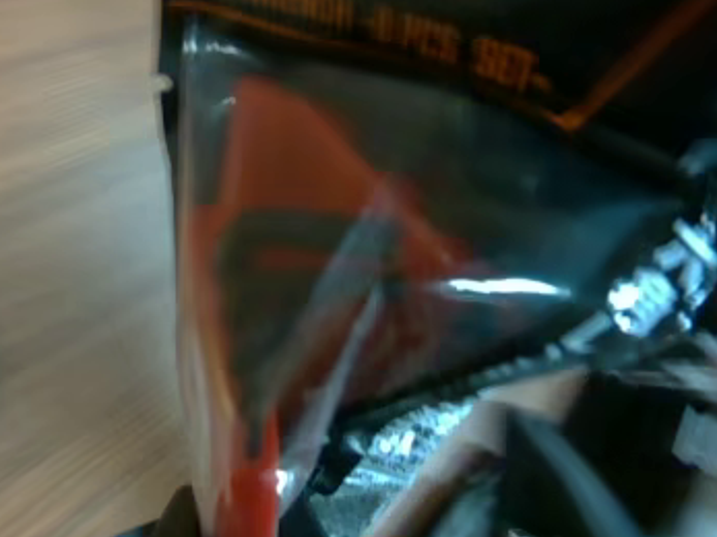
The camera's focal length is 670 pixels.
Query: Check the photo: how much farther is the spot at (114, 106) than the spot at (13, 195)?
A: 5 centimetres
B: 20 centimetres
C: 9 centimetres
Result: A: 5 centimetres
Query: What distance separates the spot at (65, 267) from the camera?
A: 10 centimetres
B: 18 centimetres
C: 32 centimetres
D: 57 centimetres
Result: C: 32 centimetres
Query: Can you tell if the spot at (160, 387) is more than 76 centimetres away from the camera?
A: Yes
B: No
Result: B: No
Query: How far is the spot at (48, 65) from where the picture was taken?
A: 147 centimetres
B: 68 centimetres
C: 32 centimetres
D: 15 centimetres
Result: C: 32 centimetres
